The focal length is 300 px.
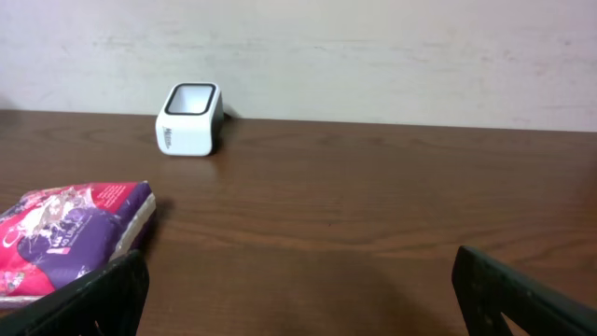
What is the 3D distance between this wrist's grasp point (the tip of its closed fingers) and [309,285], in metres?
0.201

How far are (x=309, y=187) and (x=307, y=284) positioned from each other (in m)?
0.156

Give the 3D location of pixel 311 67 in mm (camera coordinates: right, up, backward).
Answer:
(28, 182, -554)

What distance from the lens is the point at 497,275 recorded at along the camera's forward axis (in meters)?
0.075

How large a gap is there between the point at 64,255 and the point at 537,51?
710 mm

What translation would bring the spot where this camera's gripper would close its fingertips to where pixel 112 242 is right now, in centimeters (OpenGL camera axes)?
(-15.9, -3.1, -16.6)

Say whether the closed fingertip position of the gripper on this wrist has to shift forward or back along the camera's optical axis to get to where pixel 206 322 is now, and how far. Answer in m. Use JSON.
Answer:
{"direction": "forward", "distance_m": 0.154}

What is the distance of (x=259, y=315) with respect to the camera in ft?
0.837

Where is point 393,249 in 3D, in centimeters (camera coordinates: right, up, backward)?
(10.3, -8.7, -31.8)

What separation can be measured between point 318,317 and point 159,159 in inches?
13.87

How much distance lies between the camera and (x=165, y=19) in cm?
53.0

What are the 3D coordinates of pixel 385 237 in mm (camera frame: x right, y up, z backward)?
(99, -78, -333)

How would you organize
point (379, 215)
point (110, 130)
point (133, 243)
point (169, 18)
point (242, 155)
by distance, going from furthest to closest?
point (110, 130)
point (169, 18)
point (242, 155)
point (379, 215)
point (133, 243)

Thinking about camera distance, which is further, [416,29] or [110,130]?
[110,130]

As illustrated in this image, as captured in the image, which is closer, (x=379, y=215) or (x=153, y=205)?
(x=153, y=205)

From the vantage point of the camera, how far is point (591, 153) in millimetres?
500

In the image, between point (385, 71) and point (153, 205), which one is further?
point (385, 71)

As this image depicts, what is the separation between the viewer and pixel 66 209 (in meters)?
0.279

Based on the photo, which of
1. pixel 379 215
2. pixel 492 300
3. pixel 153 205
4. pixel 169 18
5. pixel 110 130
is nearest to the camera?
pixel 492 300

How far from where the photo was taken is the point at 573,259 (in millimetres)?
307

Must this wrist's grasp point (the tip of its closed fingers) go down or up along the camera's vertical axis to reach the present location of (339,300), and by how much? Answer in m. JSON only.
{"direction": "down", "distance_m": 0.083}

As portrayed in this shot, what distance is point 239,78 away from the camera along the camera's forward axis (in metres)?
0.575

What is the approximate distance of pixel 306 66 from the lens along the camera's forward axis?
0.554 m

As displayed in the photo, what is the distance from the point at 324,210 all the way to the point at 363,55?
31.2 centimetres

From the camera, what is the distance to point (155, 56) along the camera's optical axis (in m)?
0.566

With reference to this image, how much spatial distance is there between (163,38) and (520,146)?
66.2 cm

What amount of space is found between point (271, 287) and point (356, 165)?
9.69 inches
